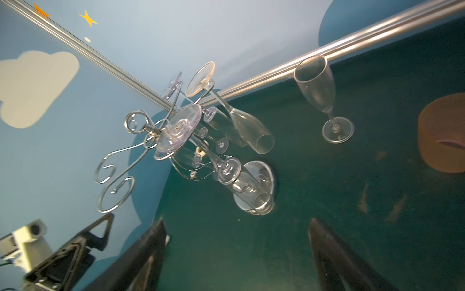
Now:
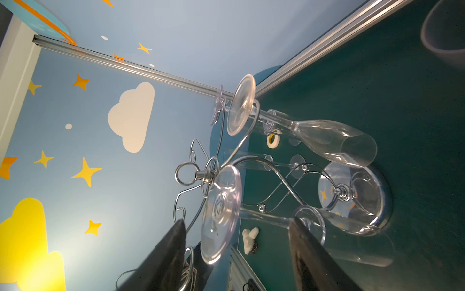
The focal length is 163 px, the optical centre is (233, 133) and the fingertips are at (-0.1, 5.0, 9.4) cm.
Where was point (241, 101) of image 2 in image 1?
[202, 77]
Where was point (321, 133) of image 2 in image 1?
[247, 124]
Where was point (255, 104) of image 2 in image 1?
[210, 82]
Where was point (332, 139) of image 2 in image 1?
[253, 132]
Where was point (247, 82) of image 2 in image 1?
[209, 66]
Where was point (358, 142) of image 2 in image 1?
[265, 137]
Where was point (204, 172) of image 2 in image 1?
[152, 127]
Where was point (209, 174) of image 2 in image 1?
[156, 130]
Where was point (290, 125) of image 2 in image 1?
[229, 108]
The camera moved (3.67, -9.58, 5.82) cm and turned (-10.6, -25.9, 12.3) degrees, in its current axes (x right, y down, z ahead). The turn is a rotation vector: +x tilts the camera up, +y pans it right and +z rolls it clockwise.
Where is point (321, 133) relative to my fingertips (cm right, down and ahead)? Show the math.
Match in image 1: (247, 124)
Lens distortion: small
Corrected for the turn = (247, 124) rotated by (10.6, 25.9, -12.3) degrees = (325, 76)
Shift in y = 76 - 133 = -57 px
Pixels from centre = 76 - 133 = -57 px
Depth = (focal length · move down - pixels from centre · move ahead) / shift = (163 · (-9.58) - (-57) · 5.82) / (-57) = (-1561.54 - (-331.74)) / (-57) = -1229.8 / (-57) = 21.6 cm
Right of the camera = (x - centre x) · depth / focal length = (321 - 233) · 21.6 / 163 = 11.7 cm
Down from the camera = (y - centre y) · depth / focal length = (133 - 133) · 21.6 / 163 = 0.0 cm
From the fingertips = (right, down, depth) - fingertips = (11.7, 0.0, 21.6) - (-0.1, 5.0, 9.4) = (11.8, -5.0, 12.2) cm
Between the fingers? no
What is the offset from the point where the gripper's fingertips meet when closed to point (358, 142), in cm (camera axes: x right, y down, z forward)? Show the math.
Match in image 1: (265, 137)
Lens distortion: small
Corrected for the turn = (265, 137) rotated by (10.6, 25.9, -12.3) degrees = (353, 86)
Shift in y = 86 - 142 = -56 px
Pixels from centre = 86 - 133 = -47 px
Depth = (focal length · move down - pixels from centre · move ahead) / shift = (163 · (-9.58) - (-47) · 5.82) / (-56) = (-1561.54 - (-273.54)) / (-56) = -1288 / (-56) = 23.0 cm
Right of the camera = (x - centre x) · depth / focal length = (358 - 233) · 23.0 / 163 = 17.6 cm
Down from the camera = (y - centre y) · depth / focal length = (142 - 133) · 23.0 / 163 = 1.3 cm
From the fingertips = (right, down, depth) - fingertips = (17.6, 1.3, 23.0) - (-0.1, 5.0, 9.4) = (17.7, -3.7, 13.6) cm
Between the fingers? no
